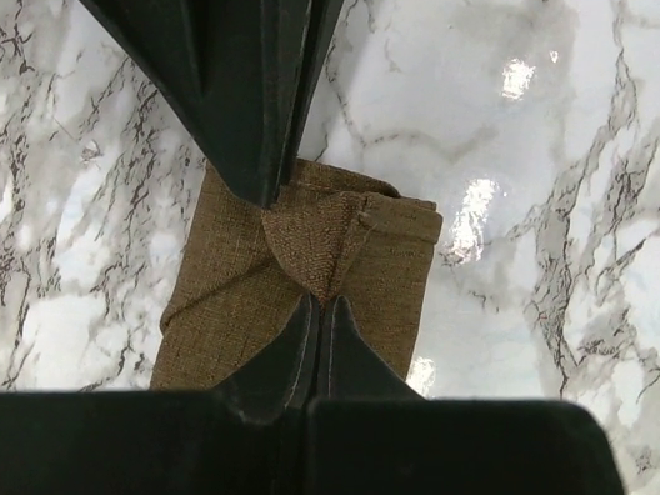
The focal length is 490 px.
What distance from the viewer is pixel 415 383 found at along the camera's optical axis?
19.7cm

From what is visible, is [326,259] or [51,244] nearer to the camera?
[326,259]

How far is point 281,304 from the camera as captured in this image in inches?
6.58

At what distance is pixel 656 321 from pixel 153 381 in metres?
0.206

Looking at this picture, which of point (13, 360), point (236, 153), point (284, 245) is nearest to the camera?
point (236, 153)

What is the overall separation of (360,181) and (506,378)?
0.337 ft

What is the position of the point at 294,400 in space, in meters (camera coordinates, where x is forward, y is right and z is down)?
(0.075, -0.005, 0.024)

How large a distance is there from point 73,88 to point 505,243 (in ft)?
0.610

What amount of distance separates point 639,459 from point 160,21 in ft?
0.779

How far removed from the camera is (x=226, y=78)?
0.124 meters

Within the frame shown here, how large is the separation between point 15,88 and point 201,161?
3.10 inches

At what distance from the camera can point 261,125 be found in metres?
0.128

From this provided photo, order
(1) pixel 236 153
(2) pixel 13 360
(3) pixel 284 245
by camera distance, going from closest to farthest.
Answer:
(1) pixel 236 153 → (3) pixel 284 245 → (2) pixel 13 360

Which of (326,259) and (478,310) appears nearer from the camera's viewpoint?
(326,259)

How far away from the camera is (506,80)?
20.4 centimetres

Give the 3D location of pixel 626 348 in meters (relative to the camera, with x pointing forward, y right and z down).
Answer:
(0.201, 0.125, 0.043)

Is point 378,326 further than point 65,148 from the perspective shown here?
No

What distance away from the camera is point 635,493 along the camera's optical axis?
7.82 inches

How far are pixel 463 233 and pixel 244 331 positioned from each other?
0.096 metres

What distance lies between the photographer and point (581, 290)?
7.92 inches

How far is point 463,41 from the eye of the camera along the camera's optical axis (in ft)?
0.668

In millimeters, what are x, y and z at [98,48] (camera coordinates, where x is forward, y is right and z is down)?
(198, -93, -80)

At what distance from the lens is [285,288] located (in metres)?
0.167
